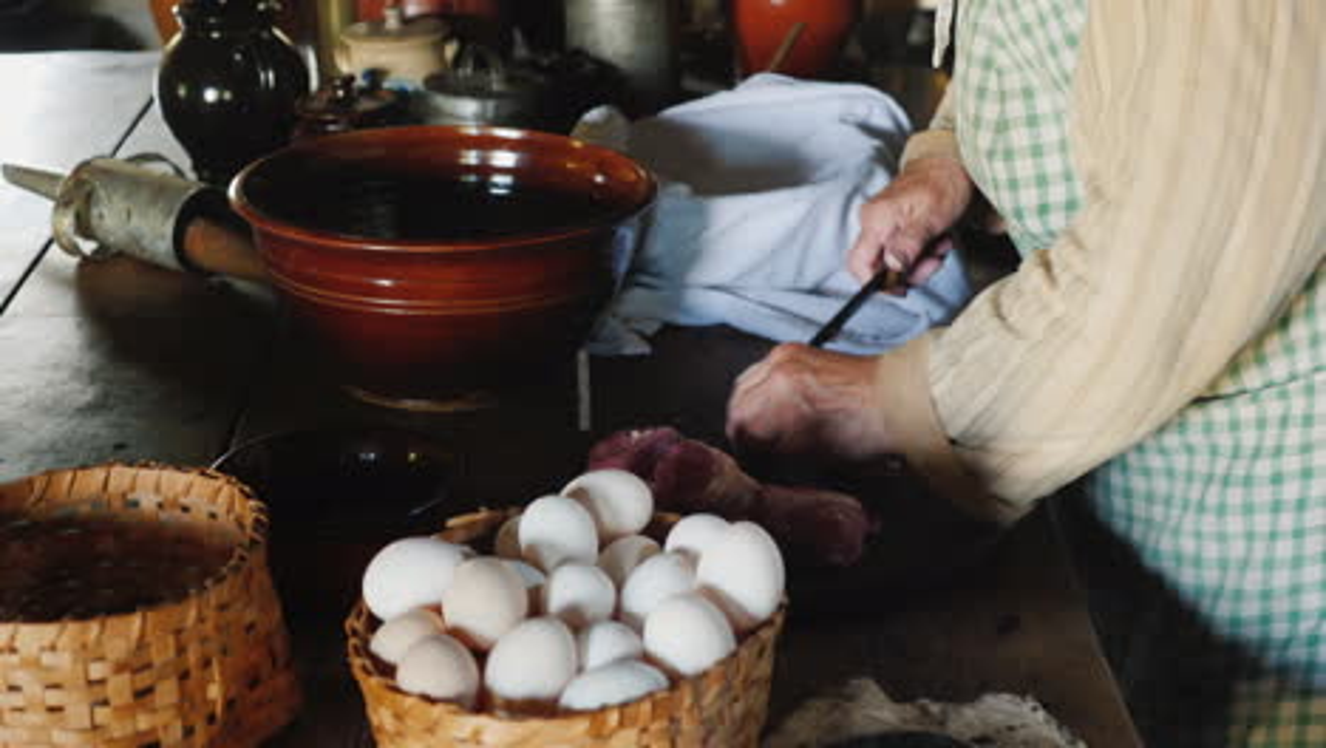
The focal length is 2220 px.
[INFO] farther item, the pile of white eggs vs the shallow black dish: the shallow black dish
[INFO] nearer to lens (the folded cloth located at (763, 216) / the ceramic vessel located at (440, 253)): the ceramic vessel
[INFO] lens-to-raw meat piece located at (738, 494) distance: 1.3 m
[INFO] length of the pile of white eggs: 0.2 m
